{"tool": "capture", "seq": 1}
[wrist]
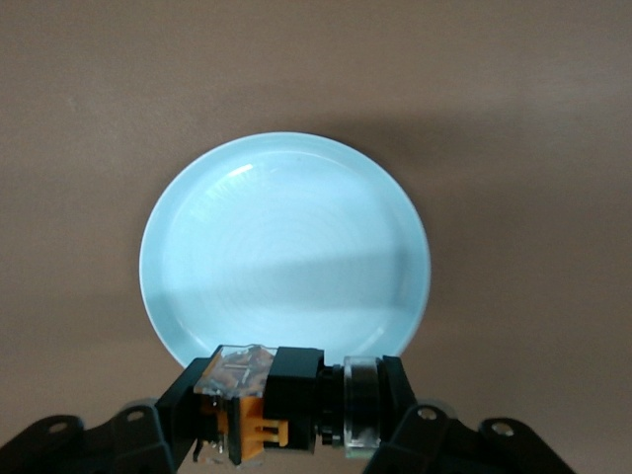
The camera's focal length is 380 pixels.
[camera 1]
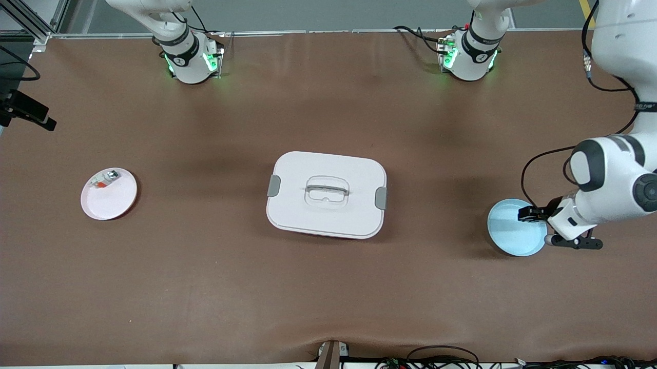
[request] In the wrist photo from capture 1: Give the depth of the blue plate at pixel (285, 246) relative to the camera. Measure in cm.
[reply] Depth: 25.1 centimeters.
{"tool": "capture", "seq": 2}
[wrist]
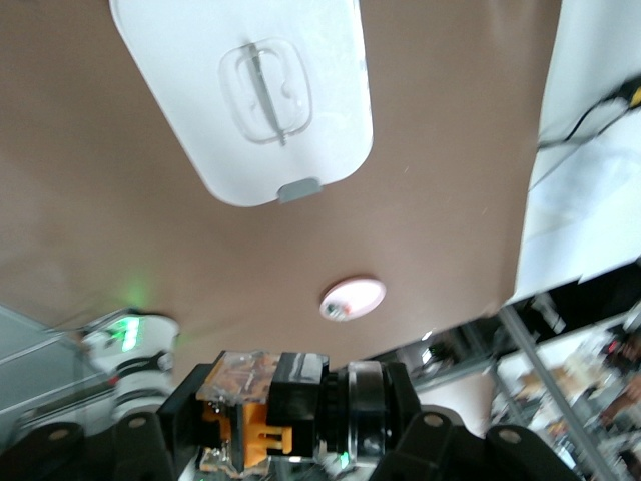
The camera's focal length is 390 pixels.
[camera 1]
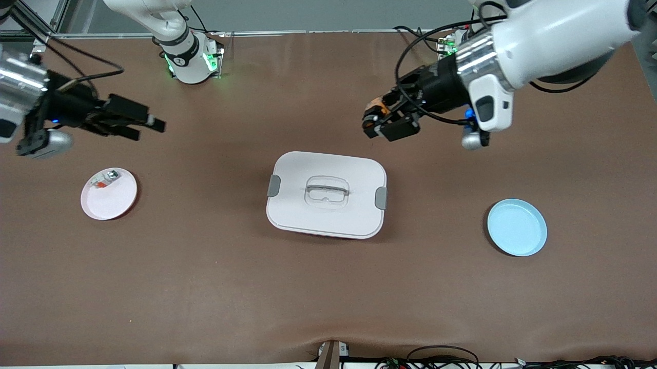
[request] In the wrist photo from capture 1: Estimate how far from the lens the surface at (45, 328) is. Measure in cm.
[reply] Its depth is about 26.5 centimeters.
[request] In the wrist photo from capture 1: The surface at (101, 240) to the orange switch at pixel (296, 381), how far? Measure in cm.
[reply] Around 19.0 centimeters.
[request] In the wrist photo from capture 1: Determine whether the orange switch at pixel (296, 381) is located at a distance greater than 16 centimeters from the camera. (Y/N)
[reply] N
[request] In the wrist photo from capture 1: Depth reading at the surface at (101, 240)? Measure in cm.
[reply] Around 25.1 centimeters.
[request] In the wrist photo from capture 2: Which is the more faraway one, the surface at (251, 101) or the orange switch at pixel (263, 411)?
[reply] The surface at (251, 101) is more distant.
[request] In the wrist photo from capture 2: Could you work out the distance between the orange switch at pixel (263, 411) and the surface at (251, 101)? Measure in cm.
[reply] I'd say 40.4 centimeters.
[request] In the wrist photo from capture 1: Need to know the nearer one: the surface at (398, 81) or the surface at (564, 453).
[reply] That would be the surface at (398, 81).
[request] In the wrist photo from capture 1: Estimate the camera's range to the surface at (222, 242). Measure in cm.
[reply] The surface at (222, 242) sits about 24.8 centimeters away.
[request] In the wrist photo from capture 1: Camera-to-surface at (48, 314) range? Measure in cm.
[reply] 26.2 centimeters or so.
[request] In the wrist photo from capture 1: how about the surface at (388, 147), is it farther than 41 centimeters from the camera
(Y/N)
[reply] N
